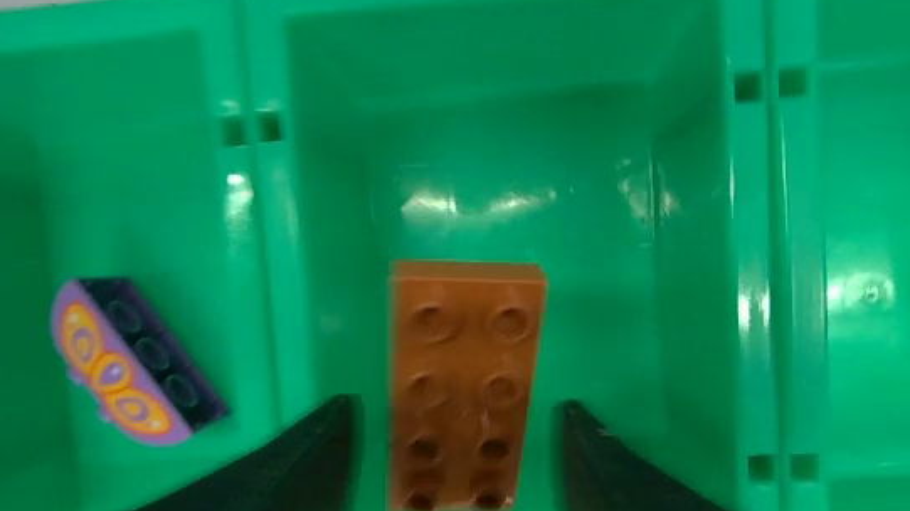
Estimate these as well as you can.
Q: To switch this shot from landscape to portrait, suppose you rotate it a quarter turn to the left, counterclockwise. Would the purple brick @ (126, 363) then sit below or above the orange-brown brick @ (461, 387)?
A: below
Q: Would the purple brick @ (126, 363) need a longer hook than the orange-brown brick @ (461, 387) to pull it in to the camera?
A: yes
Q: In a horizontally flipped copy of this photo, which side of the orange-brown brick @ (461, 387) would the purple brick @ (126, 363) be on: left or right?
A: right
